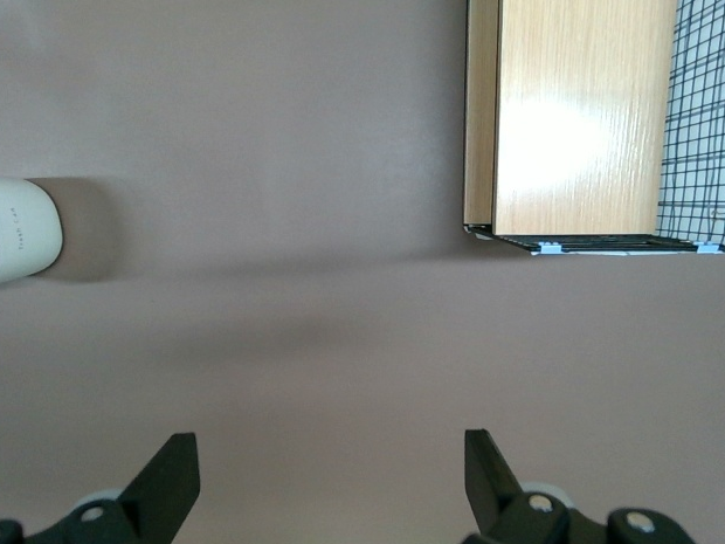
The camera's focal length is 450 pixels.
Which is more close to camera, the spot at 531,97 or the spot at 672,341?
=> the spot at 531,97
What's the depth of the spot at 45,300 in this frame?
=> approximately 0.615 m
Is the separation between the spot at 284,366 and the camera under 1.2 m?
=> yes
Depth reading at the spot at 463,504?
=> approximately 0.654 m
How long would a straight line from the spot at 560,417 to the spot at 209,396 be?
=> approximately 0.495 m
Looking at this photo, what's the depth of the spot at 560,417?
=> approximately 0.629 m
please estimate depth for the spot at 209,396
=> approximately 0.633 m
